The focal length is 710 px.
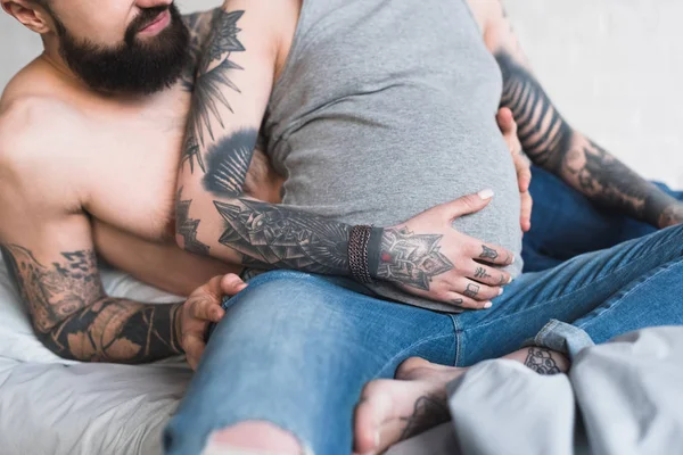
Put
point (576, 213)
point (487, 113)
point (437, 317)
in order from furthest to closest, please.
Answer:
1. point (576, 213)
2. point (487, 113)
3. point (437, 317)

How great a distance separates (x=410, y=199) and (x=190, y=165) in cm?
39

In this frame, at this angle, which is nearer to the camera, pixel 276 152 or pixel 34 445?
pixel 34 445

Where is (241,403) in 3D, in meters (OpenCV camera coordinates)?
(-0.10, 0.17, 0.71)

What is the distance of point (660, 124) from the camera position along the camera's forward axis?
7.29ft

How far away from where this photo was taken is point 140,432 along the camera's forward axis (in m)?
1.08

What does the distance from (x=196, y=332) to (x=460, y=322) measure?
0.41m

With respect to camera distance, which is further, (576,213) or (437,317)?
(576,213)

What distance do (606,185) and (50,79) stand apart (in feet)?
3.78

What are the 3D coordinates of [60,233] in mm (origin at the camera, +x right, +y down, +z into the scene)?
(-512, 11, 1302)

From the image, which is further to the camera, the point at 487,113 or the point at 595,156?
the point at 595,156

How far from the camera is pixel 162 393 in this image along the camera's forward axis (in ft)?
3.92

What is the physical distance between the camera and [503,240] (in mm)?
1177

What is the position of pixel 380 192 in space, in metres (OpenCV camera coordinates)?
(0.06, -0.06, 1.15)

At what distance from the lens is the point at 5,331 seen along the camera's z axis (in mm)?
1396

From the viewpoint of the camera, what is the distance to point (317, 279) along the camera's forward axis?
110 centimetres

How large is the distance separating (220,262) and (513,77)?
76 cm

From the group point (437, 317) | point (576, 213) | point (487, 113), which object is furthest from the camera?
point (576, 213)

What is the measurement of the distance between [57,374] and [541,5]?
190cm

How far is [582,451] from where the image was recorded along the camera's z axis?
72 cm

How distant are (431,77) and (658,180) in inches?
46.1

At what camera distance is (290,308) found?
2.92 feet

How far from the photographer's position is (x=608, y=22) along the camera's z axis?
7.63 ft
